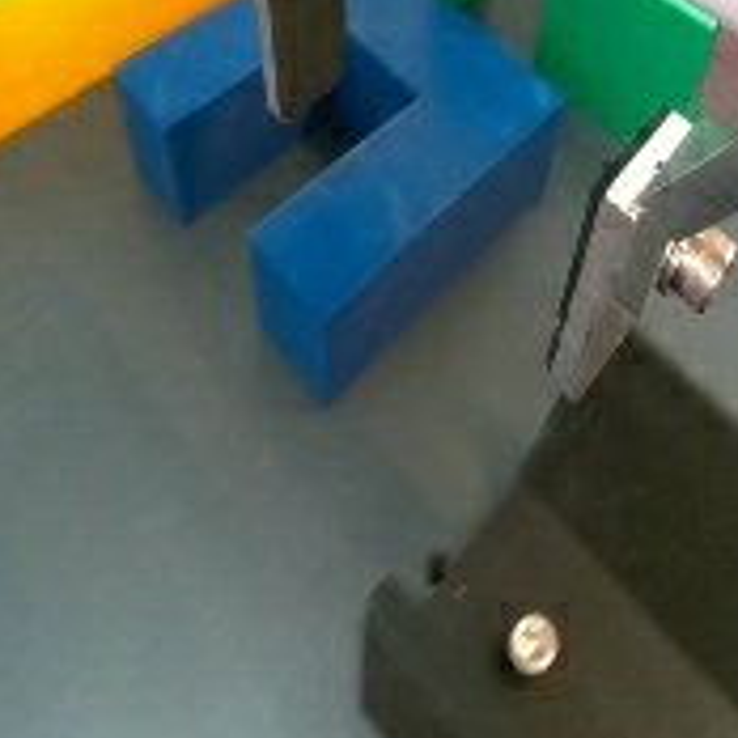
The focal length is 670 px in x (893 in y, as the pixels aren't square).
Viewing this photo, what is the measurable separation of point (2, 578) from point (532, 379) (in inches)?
5.64

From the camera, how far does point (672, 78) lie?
213mm

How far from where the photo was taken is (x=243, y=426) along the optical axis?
18.3 centimetres

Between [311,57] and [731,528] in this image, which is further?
[311,57]

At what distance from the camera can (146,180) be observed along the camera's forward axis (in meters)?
0.22

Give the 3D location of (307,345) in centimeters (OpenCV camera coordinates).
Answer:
(-1.6, -0.5, 17.5)

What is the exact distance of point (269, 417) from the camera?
18.4cm

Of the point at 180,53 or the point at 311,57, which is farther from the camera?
the point at 180,53

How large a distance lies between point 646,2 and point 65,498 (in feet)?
0.67

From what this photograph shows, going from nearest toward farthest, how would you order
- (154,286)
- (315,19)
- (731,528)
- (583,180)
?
(731,528) → (315,19) → (154,286) → (583,180)

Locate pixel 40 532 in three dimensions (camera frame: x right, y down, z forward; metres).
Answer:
(-0.082, 0.030, 0.168)

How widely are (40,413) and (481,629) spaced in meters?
0.12

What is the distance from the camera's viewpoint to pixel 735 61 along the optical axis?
0.09 m

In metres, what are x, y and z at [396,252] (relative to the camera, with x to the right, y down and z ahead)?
(0.007, -0.023, 0.172)

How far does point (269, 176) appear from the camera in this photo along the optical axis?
224 millimetres

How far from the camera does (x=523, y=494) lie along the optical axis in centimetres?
16.8

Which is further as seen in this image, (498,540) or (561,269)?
(561,269)

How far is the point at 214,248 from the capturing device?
21.0 cm

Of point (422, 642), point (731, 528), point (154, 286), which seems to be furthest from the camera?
point (154, 286)

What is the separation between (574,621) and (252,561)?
0.08m

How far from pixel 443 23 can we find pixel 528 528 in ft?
0.42

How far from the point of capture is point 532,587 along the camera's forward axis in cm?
15.8

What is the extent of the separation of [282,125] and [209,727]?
0.465 ft
